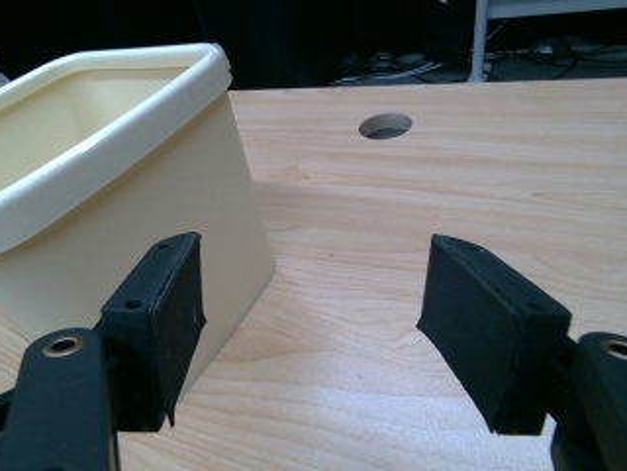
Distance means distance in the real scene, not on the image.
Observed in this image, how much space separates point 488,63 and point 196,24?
3.953 ft

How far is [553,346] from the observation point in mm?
72

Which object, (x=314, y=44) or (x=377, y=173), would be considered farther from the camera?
(x=314, y=44)

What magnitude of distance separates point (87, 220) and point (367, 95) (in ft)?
1.236

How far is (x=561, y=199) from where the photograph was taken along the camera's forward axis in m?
0.300

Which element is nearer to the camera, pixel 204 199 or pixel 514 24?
pixel 204 199

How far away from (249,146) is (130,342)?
0.390 meters

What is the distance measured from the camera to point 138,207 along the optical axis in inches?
7.06

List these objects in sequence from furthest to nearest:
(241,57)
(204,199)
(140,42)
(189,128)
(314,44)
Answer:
(314,44) → (241,57) → (140,42) → (204,199) → (189,128)

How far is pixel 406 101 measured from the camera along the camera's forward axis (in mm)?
445

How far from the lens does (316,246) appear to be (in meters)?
0.310

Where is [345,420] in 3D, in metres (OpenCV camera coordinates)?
(0.016, 0.093, 0.215)

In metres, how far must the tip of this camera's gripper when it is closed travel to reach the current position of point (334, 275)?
0.175

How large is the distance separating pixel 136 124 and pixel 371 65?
2093mm

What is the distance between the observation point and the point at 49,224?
0.143m

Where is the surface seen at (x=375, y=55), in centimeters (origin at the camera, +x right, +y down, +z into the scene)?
(30.5, -90.0, 216.4)

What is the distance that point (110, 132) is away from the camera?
157mm

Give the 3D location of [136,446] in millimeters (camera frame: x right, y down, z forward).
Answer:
(-96, 114, 222)

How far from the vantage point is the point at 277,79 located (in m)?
1.607

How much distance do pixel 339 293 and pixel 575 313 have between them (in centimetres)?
12.7

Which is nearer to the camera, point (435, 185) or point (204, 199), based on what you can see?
point (204, 199)

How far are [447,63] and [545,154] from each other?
177.2 cm

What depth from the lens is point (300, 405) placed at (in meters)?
0.224

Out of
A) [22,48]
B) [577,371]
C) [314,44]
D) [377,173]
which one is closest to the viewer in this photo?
[577,371]

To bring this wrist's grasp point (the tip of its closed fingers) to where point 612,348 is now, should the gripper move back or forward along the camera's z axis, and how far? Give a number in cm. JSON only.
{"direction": "back", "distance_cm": 4.4}

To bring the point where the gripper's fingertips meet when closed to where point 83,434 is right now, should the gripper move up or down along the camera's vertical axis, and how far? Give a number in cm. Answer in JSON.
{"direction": "down", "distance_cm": 1.7}

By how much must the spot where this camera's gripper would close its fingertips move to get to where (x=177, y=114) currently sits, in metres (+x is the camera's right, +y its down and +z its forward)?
(-0.059, -0.059, 0.069)
